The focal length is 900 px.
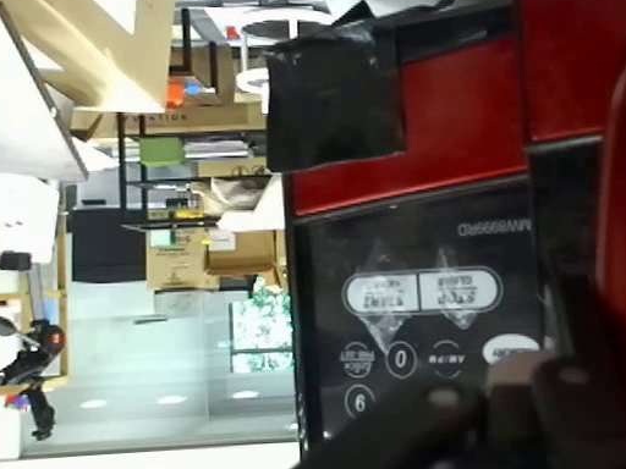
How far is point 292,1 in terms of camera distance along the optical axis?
2.107 meters

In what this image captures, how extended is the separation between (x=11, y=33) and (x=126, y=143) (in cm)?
209.9

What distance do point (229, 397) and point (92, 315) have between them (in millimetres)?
817

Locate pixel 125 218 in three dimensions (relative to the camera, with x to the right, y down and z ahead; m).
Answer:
(-0.612, -0.056, 3.210)

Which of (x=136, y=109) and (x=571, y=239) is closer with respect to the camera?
(x=571, y=239)

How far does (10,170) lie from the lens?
43.49 inches

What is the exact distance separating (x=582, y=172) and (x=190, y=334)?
15.976 feet

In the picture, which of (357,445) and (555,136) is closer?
(357,445)

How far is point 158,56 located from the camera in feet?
4.247

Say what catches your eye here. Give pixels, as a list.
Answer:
- keypad panel (432, 274)

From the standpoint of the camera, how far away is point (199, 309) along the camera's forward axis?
196.49 inches

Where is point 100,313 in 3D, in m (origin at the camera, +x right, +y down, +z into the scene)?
(-1.067, 0.409, 4.978)

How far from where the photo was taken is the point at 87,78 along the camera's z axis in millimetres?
1216

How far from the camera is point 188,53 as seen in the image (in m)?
2.385

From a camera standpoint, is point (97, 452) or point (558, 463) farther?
point (97, 452)

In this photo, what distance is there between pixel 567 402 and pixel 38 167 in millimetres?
1038

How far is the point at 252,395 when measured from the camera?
4940 mm

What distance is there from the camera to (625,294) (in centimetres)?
14.2
